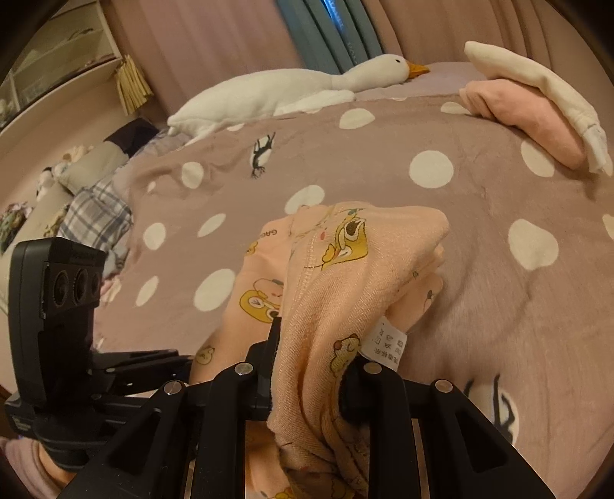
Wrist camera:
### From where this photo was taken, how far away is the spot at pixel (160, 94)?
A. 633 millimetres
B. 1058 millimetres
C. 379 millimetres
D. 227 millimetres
B.

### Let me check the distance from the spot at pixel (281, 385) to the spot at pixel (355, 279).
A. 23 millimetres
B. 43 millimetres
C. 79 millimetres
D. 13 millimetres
B.

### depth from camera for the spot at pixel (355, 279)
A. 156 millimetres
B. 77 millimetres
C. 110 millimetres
B.

